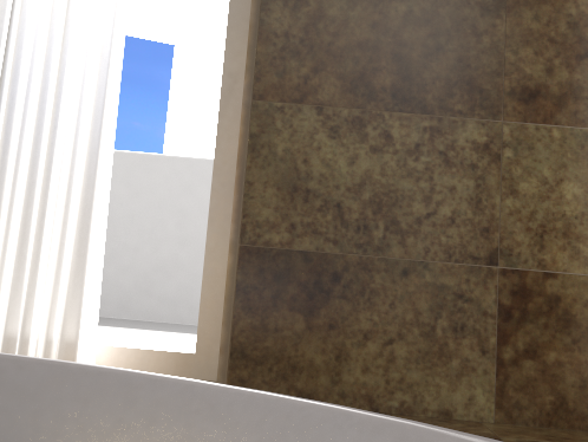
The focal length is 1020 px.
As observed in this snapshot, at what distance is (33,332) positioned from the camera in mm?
2549

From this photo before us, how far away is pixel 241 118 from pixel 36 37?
57cm

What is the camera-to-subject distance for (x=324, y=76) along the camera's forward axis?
8.50 feet

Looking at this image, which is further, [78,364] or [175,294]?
[175,294]

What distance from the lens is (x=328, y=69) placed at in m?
2.59

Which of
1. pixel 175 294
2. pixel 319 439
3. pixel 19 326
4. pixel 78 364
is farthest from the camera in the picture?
pixel 175 294

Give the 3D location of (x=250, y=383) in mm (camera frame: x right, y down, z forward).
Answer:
(-104, 373, 2567)

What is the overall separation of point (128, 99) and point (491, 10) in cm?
1623

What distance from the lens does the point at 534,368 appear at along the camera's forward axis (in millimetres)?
2584

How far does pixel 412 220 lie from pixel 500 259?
0.23m

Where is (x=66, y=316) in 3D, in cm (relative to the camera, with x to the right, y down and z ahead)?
(-54, 22, 250)

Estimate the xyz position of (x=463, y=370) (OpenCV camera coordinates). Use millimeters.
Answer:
(402, 343, 2579)

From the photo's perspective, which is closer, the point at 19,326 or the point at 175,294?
the point at 19,326

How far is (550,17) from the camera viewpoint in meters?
2.61

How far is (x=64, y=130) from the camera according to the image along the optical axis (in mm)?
2542

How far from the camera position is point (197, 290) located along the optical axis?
5137 mm

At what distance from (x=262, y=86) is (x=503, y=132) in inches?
24.3

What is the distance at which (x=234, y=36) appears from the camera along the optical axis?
269 cm

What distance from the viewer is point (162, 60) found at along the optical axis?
61.4ft

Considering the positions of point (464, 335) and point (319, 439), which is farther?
point (464, 335)

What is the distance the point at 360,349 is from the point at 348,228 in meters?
0.28

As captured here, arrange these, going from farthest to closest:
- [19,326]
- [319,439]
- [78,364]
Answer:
1. [19,326]
2. [78,364]
3. [319,439]

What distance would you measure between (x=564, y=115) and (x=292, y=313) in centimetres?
84
